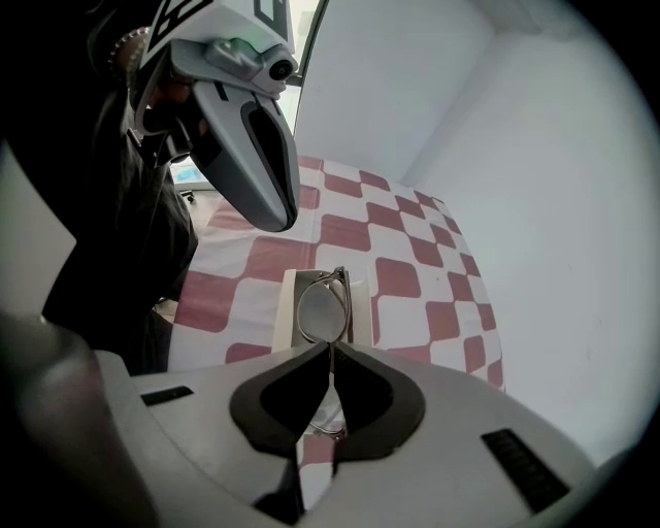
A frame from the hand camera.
Hey, which is nearer the camera, the spot at (416, 250) or the spot at (416, 145)?
Answer: The spot at (416, 250)
Hey, which is nearer the camera, the spot at (353, 349) or the spot at (422, 180)?
Answer: The spot at (353, 349)
Hey, which is nearer the camera, the spot at (249, 340) or the spot at (400, 154)?
Answer: The spot at (249, 340)
If I'm looking through this camera, how far away is the spot at (418, 276)? Roughly is fine.
Answer: About 25 centimeters
If I drew a straight line from the spot at (418, 276) to the spot at (400, 154), how long would it be? Roughly is fine.
Answer: About 138 centimeters
